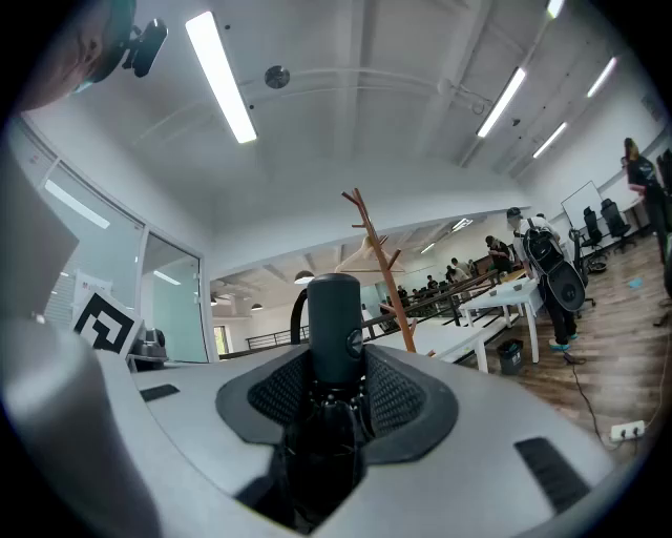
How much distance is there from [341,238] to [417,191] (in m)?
1.695

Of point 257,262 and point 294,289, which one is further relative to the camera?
point 294,289

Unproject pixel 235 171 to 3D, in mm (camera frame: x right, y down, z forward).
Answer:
(-1682, -1570, 2114)

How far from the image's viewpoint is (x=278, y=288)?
20.628 feet

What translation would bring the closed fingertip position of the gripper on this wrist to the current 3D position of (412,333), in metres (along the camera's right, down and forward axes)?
(0.296, 0.206, 0.458)

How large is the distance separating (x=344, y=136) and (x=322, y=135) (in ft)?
1.225

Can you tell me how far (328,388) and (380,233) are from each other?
2.438 meters

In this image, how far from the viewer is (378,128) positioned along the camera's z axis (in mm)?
2109

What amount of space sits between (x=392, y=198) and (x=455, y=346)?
2326 mm

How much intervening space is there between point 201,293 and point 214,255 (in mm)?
654

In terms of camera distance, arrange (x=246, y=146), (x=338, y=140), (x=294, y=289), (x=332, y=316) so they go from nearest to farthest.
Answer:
(x=332, y=316) < (x=246, y=146) < (x=338, y=140) < (x=294, y=289)

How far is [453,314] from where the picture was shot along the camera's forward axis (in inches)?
78.75

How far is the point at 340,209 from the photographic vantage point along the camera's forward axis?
7.725ft

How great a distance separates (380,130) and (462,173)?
88.07 inches

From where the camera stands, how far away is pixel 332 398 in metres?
0.094

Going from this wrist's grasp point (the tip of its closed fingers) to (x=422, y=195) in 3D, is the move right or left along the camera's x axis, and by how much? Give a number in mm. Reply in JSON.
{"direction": "right", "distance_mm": 1516}

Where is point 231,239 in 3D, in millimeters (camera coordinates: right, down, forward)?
(-1648, -439, 2172)

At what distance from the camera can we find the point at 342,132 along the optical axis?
213.3 centimetres

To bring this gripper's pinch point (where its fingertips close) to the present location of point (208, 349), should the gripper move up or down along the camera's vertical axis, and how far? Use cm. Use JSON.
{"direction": "down", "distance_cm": 97.2}

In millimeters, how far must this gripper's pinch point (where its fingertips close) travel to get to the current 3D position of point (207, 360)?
2401

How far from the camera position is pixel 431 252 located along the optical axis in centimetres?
618.3

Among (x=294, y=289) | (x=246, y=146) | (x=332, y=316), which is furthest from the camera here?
(x=294, y=289)

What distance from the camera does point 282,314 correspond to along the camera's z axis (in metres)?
6.123

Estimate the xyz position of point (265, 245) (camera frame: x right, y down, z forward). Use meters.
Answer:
(-1.051, -0.318, 2.157)

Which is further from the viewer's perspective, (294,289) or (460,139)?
(294,289)

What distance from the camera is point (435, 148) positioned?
251.4cm
